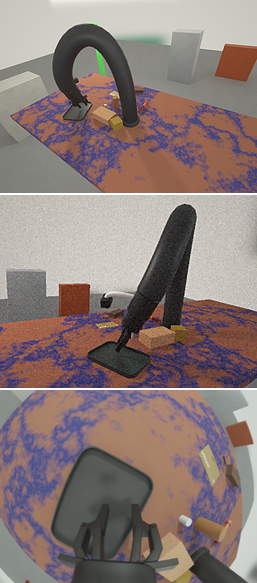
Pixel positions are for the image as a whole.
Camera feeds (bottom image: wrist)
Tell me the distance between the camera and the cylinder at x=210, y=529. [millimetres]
around 142 mm
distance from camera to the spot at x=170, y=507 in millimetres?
around 170 mm
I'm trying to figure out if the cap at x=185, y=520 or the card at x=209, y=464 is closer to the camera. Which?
the cap
